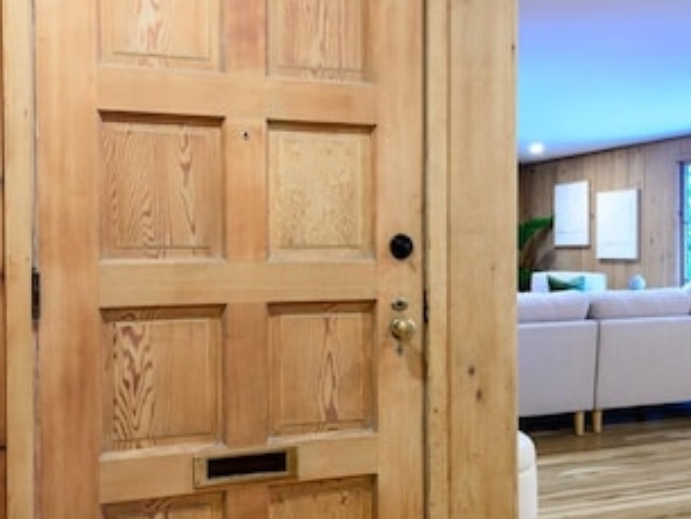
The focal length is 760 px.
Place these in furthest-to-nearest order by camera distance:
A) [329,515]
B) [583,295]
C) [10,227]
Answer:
[583,295], [329,515], [10,227]

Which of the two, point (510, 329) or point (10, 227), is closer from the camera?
point (10, 227)

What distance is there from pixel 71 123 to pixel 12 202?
0.69 feet

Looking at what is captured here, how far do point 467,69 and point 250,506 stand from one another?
1.20 meters

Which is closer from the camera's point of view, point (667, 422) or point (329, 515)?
point (329, 515)

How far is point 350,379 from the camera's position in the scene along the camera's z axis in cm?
188

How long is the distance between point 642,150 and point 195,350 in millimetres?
7985

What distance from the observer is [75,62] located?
161cm

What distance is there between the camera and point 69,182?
1.62 metres

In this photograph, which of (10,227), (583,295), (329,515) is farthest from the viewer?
(583,295)

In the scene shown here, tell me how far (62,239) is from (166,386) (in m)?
0.40

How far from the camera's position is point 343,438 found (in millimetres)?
1854

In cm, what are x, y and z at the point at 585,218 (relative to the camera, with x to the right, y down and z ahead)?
(293, -50, 956)

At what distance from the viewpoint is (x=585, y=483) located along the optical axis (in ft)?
12.5

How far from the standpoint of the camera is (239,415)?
176 centimetres

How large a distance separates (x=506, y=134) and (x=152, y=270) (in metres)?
0.98

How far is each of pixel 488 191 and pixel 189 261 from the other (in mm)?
796

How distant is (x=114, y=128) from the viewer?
1.67 meters

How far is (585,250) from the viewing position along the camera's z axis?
9679 millimetres

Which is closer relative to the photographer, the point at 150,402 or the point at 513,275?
the point at 150,402

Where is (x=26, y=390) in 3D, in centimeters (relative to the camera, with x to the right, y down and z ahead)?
(-68, 28, 158)

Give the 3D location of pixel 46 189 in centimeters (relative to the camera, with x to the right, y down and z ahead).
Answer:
(-64, -15, 160)

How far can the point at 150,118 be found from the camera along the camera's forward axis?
170 centimetres
